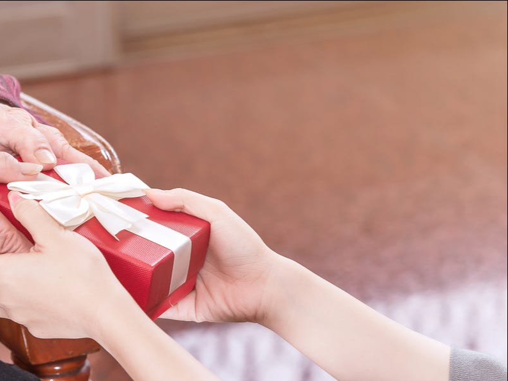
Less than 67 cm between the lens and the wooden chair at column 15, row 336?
no

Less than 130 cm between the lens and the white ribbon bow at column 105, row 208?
yes

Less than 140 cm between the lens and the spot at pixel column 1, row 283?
yes

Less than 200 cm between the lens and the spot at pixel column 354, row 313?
yes

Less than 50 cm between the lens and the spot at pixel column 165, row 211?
no

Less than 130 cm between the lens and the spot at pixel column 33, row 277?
yes

